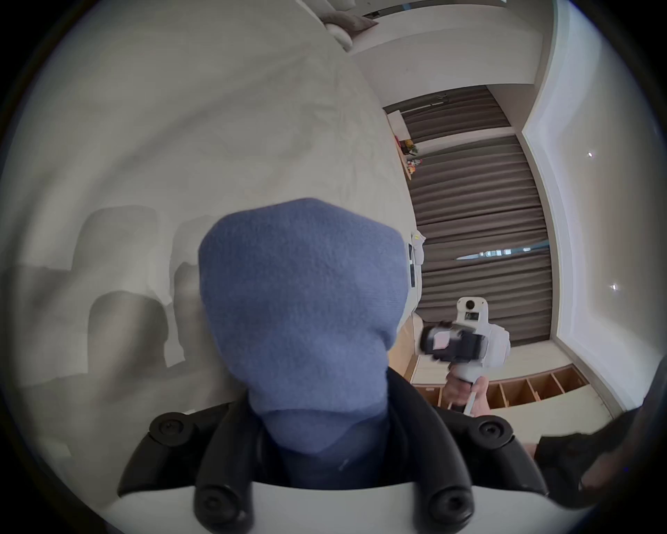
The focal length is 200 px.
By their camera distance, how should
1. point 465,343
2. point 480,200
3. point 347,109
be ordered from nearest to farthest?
point 465,343, point 347,109, point 480,200

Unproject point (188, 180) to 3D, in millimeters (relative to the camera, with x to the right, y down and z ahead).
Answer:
(-79, -47, 82)

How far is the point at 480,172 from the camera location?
2.23 metres

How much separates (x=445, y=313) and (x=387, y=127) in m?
2.77

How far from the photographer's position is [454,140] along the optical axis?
235.1 cm

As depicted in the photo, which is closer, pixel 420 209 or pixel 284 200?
pixel 284 200

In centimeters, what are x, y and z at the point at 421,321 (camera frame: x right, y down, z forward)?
(138.0, 84.1, 284.7)

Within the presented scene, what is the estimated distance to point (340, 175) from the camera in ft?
0.80

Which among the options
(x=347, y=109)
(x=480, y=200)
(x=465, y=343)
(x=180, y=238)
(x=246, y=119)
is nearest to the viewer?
(x=180, y=238)

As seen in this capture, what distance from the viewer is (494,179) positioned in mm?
2128

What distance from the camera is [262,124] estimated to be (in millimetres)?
130

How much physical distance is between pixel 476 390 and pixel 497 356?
75mm

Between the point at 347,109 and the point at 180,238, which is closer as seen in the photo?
the point at 180,238

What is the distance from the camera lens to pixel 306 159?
0.594 feet

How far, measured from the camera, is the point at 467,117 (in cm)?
213.7

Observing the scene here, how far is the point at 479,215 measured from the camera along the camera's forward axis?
2320mm

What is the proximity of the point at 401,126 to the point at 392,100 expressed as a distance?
1.582 ft

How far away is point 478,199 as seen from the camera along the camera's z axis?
2301 mm

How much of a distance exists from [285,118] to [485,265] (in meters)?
3.13

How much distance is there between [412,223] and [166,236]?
789 mm

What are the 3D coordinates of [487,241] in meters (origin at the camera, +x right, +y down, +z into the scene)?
(2.236, -0.388, 2.287)

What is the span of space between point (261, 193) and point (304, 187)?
0.183 feet

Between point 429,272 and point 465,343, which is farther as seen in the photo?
point 429,272
